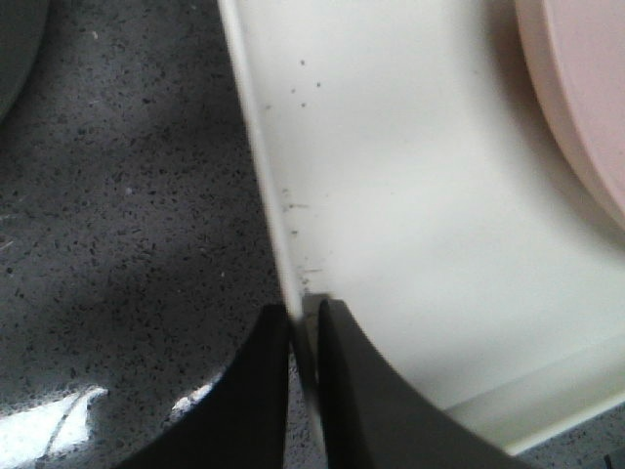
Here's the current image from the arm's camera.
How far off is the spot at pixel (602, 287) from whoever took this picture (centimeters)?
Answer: 15.7 cm.
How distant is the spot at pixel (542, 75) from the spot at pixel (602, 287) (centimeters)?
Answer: 7.3 cm.
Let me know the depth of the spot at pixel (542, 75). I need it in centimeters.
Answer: 13.3 cm.
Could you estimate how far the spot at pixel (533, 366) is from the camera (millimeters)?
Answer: 150 mm.
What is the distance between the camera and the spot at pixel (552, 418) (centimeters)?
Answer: 14.1 cm.
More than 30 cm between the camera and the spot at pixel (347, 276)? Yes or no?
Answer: No.
